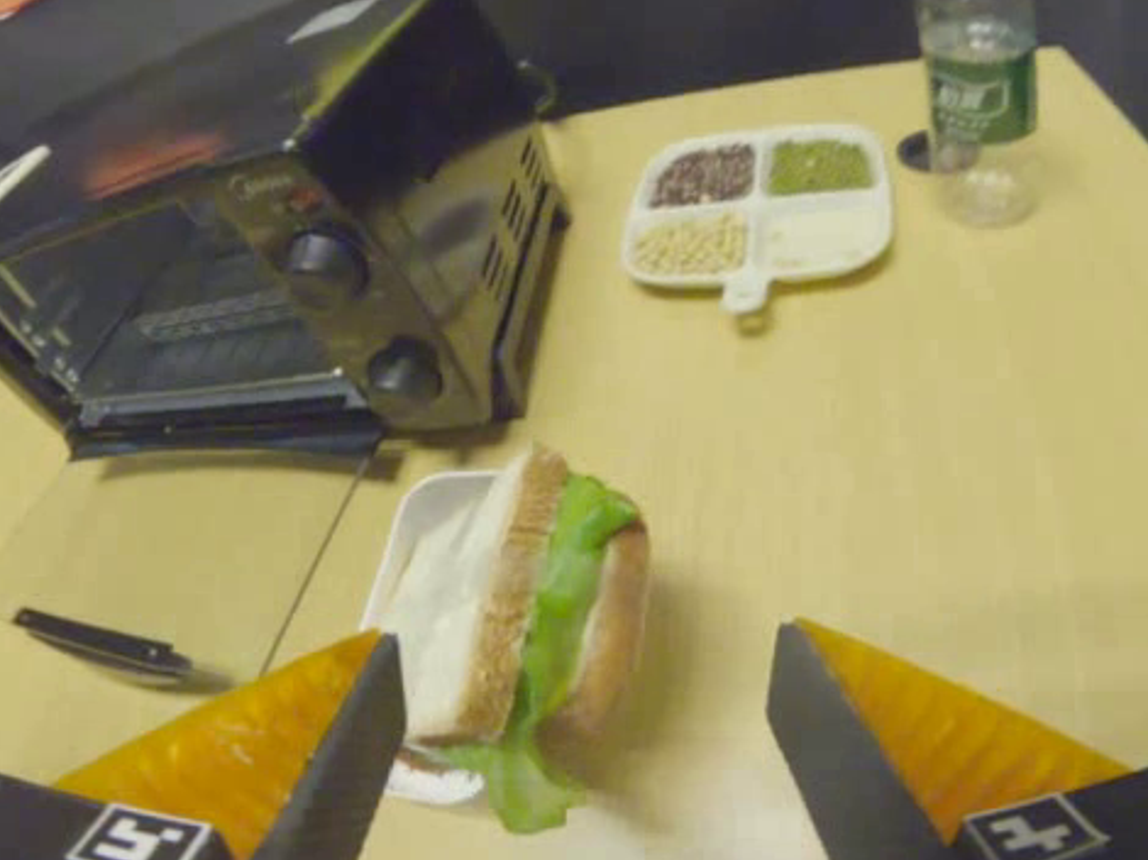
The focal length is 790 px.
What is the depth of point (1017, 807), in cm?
6.6
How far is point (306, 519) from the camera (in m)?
0.39
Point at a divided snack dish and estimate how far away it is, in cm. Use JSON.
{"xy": [768, 238], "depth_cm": 42.8}
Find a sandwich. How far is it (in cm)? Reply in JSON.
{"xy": [560, 580], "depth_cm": 18.9}
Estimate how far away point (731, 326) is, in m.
0.41
